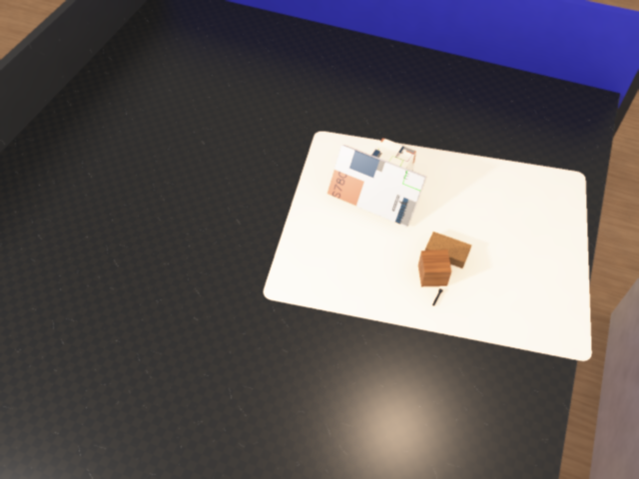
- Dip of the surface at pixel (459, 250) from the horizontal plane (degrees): 0°
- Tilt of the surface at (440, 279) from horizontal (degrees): 90°
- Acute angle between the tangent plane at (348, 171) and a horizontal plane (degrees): 55°
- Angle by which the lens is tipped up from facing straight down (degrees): 36°
